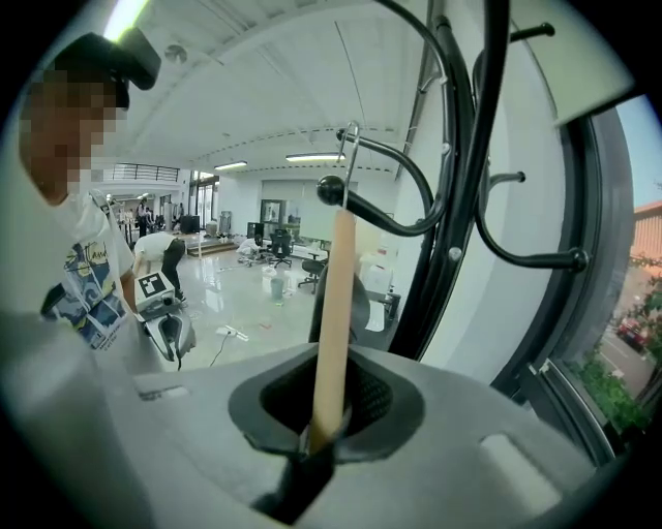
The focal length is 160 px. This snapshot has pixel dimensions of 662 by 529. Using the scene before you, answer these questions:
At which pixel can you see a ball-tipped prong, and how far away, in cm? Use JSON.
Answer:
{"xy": [329, 190], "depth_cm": 10.7}

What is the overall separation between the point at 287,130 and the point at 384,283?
122.35 inches

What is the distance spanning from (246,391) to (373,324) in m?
1.033

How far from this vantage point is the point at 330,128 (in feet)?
7.015

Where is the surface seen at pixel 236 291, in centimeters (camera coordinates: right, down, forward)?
(-170.7, 46.4, 249.2)

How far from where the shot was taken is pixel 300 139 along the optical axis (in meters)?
2.585

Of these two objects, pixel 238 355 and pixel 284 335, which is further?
pixel 284 335

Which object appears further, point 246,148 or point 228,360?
point 246,148

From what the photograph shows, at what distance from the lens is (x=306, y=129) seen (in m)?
2.221

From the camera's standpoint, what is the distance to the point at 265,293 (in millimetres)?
2638

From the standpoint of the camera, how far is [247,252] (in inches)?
163.05

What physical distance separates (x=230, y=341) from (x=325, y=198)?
197.3cm

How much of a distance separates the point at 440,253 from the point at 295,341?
190.8cm

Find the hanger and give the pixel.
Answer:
[333,310]

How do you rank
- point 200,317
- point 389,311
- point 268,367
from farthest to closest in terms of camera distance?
point 200,317
point 389,311
point 268,367

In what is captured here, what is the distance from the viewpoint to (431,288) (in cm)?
13.5

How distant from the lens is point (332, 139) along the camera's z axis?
2414mm

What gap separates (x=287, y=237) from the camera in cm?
375.3

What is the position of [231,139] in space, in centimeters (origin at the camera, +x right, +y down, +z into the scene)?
(-219.6, -272.8, 247.2)
